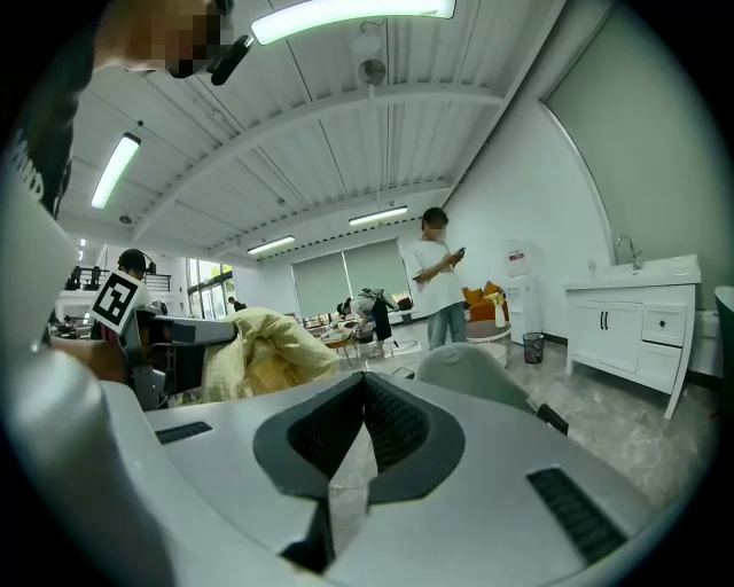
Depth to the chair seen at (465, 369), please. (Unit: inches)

Approx. 21.1 in.

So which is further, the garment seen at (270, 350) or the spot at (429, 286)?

The spot at (429, 286).

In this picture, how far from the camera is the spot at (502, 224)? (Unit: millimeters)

Approx. 1986 mm.

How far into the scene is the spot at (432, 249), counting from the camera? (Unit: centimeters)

Approx. 142.8 cm.

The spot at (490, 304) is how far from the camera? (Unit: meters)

Approx. 2.176 m.

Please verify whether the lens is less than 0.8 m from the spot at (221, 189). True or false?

False.

